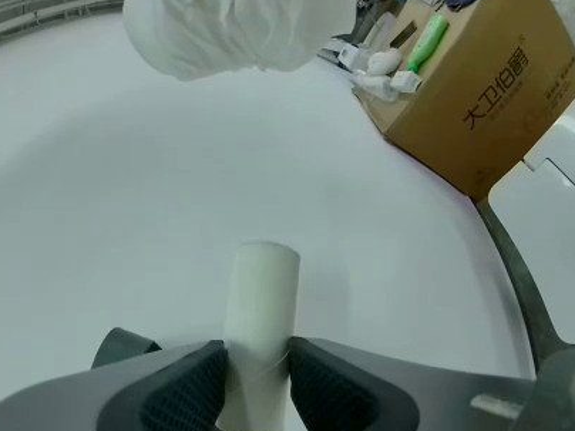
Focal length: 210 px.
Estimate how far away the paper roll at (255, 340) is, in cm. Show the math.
Real size ≈ 3.3 cm
Endpoints: (223, 337), (286, 343)
Size in pixels = √((286 - 223)² + (343 - 337)²) = 63 px
Depth = focal length × real size / size in pixels = 210 × 3.3 / 63 = 11.0 cm
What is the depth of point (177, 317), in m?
0.172
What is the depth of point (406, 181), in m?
0.492
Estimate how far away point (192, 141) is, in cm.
31.4
